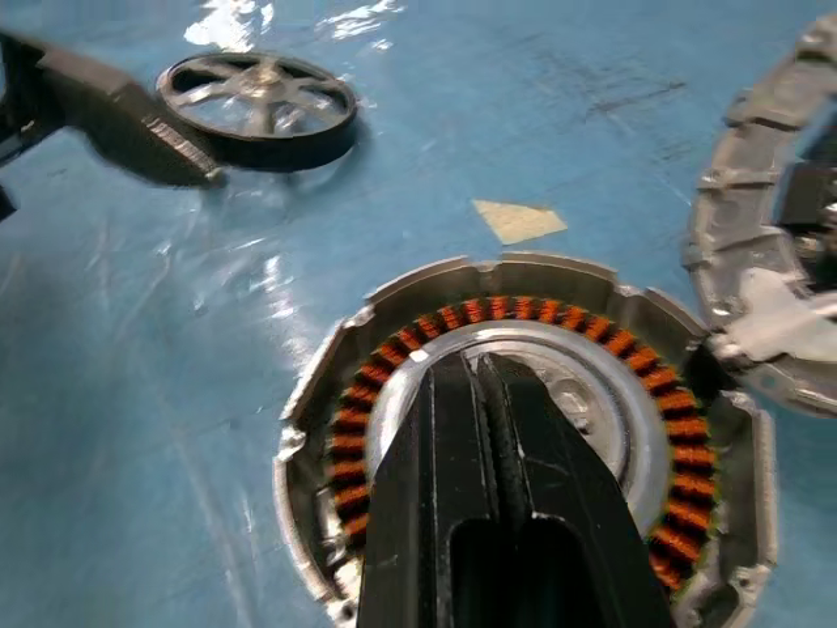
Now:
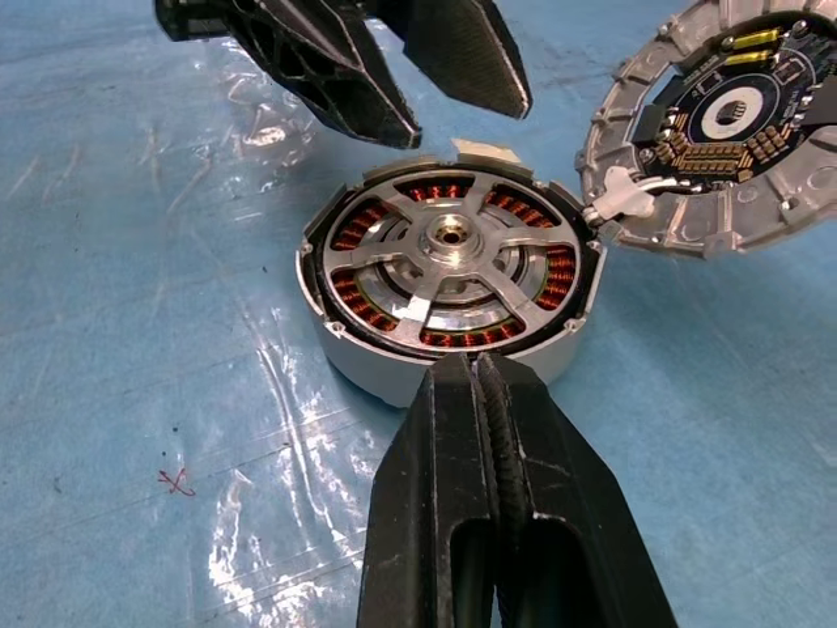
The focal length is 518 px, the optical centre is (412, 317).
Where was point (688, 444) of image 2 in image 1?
out of view
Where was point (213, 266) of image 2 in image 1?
[169, 423]
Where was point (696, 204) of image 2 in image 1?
out of view
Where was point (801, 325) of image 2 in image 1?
out of view
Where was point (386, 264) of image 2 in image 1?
hidden
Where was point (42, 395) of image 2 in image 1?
out of view
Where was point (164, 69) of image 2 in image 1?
hidden
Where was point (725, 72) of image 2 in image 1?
out of view
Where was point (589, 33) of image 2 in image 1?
[627, 45]
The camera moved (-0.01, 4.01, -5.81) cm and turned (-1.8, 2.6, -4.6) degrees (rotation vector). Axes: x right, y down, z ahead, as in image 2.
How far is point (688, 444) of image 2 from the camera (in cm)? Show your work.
Same point in image 1: out of view, so can't triangulate
Estimated depth ~ 15.3 cm
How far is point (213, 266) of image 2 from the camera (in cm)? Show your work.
Same point in image 1: (169, 423)
Lens distortion: small
Corrected for the turn = (169, 423) rotated by (1.8, -2.6, 4.6) degrees = (134, 387)
Parallax in y = 387 - 266 = 121 px
Pixels from centre = 387 - 317 = 70 px
Depth = (focal length * move down - pixels from centre * move ahead) / parallax = (518 * 4.01 - 70 * (-5.81)) / 121 = (2077.18 - (-406.7)) / 121 = 2483.88 / 121 = 20.5 cm
